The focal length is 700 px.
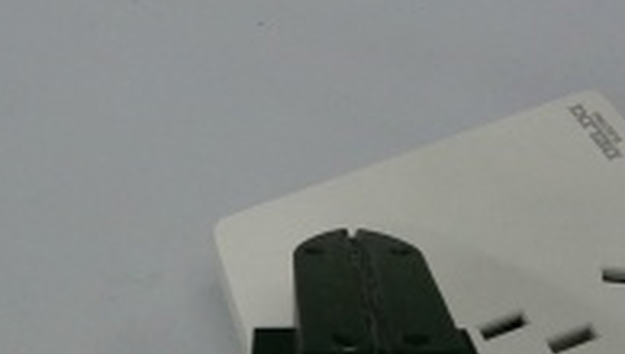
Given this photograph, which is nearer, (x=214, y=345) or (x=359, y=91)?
(x=214, y=345)

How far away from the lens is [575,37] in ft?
0.624

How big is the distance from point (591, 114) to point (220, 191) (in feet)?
0.278

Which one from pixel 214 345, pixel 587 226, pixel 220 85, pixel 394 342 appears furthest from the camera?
pixel 220 85

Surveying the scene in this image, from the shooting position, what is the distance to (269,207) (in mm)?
137

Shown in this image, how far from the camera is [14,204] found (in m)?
0.178

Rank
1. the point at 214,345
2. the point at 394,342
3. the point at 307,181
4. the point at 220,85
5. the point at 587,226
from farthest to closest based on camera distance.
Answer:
the point at 220,85 → the point at 307,181 → the point at 214,345 → the point at 587,226 → the point at 394,342

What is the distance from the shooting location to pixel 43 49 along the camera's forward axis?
21.4 centimetres

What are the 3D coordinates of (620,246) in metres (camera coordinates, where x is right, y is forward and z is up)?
(0.053, 0.122, -0.012)

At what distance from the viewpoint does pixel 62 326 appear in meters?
0.153

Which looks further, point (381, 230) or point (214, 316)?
point (214, 316)

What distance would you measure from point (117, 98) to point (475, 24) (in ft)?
0.331

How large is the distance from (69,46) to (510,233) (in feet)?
0.487

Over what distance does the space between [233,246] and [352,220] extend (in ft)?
0.076

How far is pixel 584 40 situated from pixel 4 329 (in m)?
0.161

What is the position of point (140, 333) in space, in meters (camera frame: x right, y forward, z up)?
(-0.038, 0.150, -0.034)

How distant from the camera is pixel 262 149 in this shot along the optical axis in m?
0.179

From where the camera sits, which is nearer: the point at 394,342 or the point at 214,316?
the point at 394,342

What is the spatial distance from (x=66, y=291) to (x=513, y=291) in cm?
10.0

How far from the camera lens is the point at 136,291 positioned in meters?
0.157

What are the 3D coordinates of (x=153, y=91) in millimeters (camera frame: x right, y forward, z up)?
(-45, 197, 23)

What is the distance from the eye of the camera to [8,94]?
20.3cm

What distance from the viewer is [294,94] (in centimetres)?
18.9
